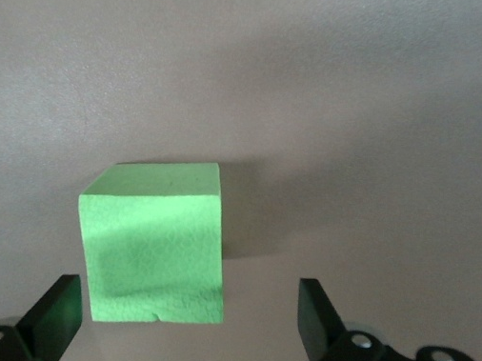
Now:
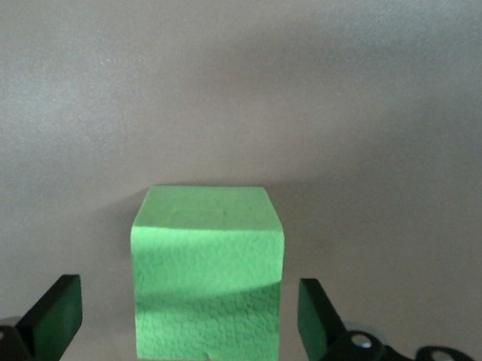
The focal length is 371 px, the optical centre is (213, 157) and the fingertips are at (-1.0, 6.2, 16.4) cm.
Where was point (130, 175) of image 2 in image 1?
[93, 156]
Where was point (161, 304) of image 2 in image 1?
[110, 268]
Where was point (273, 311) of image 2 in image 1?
[217, 273]
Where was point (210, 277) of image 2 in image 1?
[154, 241]
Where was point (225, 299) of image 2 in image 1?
[170, 261]
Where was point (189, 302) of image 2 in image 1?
[136, 265]
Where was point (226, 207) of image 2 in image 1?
[174, 178]
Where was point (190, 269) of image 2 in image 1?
[135, 233]
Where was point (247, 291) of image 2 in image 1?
[190, 253]
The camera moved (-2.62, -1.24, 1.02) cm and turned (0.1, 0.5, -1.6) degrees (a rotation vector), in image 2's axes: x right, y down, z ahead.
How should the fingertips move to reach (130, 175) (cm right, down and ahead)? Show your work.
Match in image 1: (93, 156)
Lens distortion: small
Corrected for the turn = (93, 156) rotated by (-0.1, -0.5, 1.6) degrees = (89, 153)
Parallax in x = 89 − 130 = -41 px
Pixels from centre = 89 − 213 = -124 px
Depth = (focal length × move right − pixels from centre × move ahead) / parallax = (371 × (-2.62) − (-124) × 1.02) / (-41) = (-972.02 − (-126.48)) / (-41) = -845.54 / (-41) = 20.6 cm
Right of the camera = (x − centre x) × depth / focal length = (130 − 213) × 20.6 / 371 = -4.6 cm
Down from the camera = (y − centre y) × depth / focal length = (175 − 157) × 20.6 / 371 = 1.0 cm
From the fingertips = (right, down, depth) − fingertips = (-4.6, 1.0, 20.6) − (-1.0, 6.2, 16.4) = (-3.6, -5.2, 4.2) cm
Would the fingertips close on that exact spot? no
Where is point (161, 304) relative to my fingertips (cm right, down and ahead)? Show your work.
Match in image 1: (110, 268)
Lens distortion: small
Corrected for the turn = (110, 268) rotated by (-0.1, -0.5, 1.6) degrees = (103, 266)
Parallax in x = 103 − 161 = -58 px
Pixels from centre = 103 − 213 = -110 px
Depth = (focal length × move right − pixels from centre × move ahead) / parallax = (371 × (-2.62) − (-110) × 1.02) / (-58) = (-972.02 − (-112.2)) / (-58) = -859.82 / (-58) = 14.8 cm
Right of the camera = (x − centre x) × depth / focal length = (161 − 213) × 14.8 / 371 = -2.1 cm
Down from the camera = (y − centre y) × depth / focal length = (304 − 157) × 14.8 / 371 = 5.9 cm
From the fingertips = (right, down, depth) − fingertips = (-2.1, 5.9, 14.8) − (-1.0, 6.2, 16.4) = (-1.1, -0.3, -1.6) cm
Would the fingertips close on that exact spot? yes
